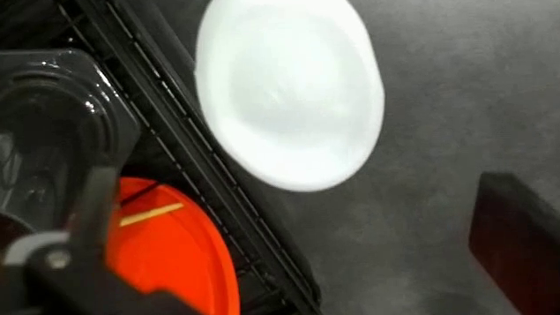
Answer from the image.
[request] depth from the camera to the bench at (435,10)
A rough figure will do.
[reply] Approximately 15 in
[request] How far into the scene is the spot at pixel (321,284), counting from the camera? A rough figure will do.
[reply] Approximately 19 in
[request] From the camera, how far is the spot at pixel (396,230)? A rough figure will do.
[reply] Approximately 18 in
